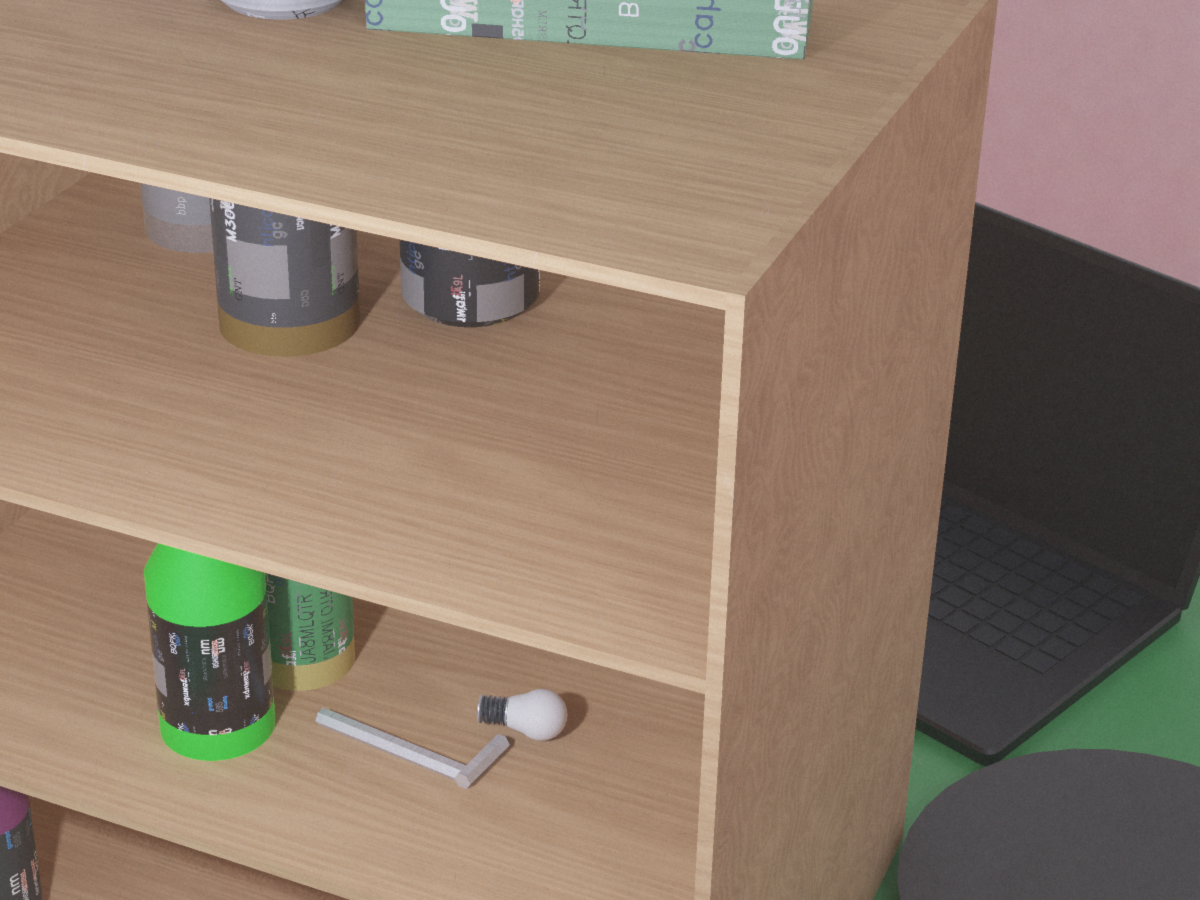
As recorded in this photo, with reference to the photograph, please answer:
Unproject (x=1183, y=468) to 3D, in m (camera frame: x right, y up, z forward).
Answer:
(0.361, -0.011, 1.441)

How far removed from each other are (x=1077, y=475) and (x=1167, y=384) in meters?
0.086

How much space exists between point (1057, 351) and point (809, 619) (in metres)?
0.590

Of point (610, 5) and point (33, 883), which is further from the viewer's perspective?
point (33, 883)

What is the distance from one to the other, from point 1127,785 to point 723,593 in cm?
54.7

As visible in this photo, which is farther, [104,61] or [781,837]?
[781,837]

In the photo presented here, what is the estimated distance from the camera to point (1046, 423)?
1.501m

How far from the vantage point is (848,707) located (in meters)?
1.067

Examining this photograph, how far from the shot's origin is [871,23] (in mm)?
980

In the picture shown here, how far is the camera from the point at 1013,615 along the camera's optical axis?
143.6cm

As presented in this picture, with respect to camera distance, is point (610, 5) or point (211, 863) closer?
point (610, 5)

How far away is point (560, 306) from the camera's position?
3.611 ft

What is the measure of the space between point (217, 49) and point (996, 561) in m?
0.717

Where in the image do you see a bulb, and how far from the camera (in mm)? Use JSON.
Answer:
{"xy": [526, 713], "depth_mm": 1066}

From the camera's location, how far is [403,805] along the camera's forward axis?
1.038 meters

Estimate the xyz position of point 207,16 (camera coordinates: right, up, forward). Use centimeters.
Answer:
(-16.4, 18.1, 97.3)

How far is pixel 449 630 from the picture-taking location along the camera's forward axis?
3.774ft

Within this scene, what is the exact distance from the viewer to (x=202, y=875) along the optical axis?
1.232 m

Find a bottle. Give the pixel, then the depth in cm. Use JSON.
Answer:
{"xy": [209, 654], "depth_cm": 103.0}
